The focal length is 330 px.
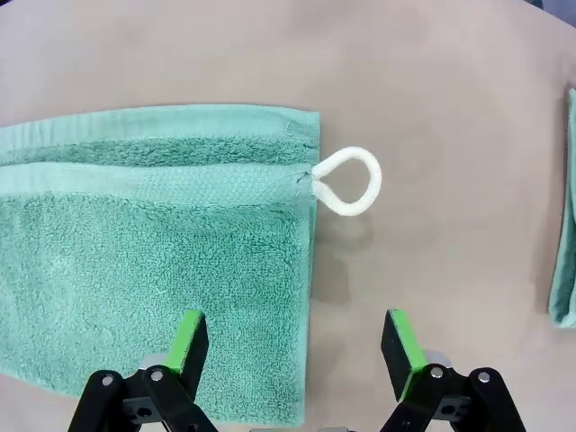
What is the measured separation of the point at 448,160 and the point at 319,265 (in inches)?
3.61

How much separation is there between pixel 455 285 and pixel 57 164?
0.813 ft

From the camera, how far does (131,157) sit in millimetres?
160

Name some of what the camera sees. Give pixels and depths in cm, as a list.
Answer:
- small white loop tag [348, 180]: 16.3 cm

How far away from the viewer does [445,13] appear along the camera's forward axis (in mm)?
151

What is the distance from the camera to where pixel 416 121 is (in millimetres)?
160

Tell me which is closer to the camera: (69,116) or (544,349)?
(69,116)

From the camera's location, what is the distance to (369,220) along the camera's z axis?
0.17 meters

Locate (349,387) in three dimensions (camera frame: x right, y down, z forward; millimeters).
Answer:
(37, 101, 179)

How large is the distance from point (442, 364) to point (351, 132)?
0.381 ft

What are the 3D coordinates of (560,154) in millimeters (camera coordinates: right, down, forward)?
(182, -46, 161)

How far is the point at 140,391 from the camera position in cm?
8.7

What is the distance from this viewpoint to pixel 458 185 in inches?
6.45

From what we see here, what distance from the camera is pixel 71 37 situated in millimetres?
150

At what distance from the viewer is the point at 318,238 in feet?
0.55

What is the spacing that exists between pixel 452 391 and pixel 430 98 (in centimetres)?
14.4

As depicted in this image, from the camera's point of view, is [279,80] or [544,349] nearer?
[279,80]
